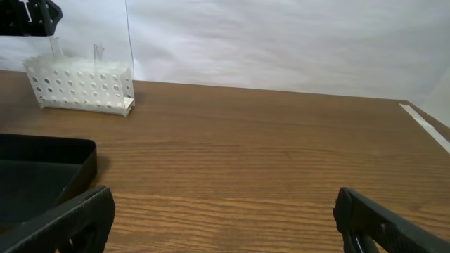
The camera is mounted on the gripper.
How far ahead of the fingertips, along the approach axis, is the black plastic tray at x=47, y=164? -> About 192 mm.
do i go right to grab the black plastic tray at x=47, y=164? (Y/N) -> N
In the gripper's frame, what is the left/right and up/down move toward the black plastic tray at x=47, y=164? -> Left by 263 mm / down by 131 mm.
